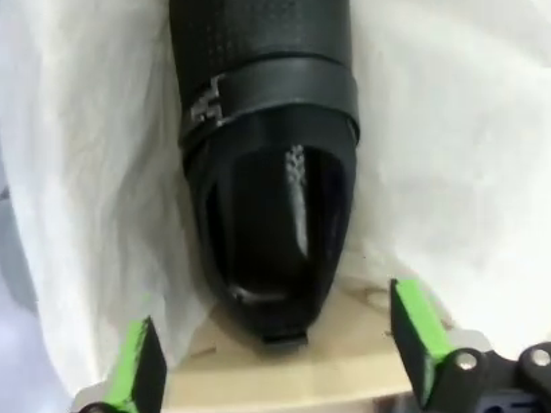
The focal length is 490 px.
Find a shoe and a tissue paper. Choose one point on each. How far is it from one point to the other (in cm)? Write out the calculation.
Shoe: pixel (262, 2), depth ≈ 19.9 cm
Tissue paper: pixel (477, 30), depth ≈ 26.1 cm
Difference in the image plane ≈ 13.3 cm
Depth difference = 26.1 - 19.9 = 6.2 cm
Total distance = √(difference in the image plane² + depth difference²) = √(13.3² + 6.2²) = 14.7 cm
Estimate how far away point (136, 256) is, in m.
0.22
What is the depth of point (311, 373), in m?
0.23
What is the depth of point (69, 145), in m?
0.17
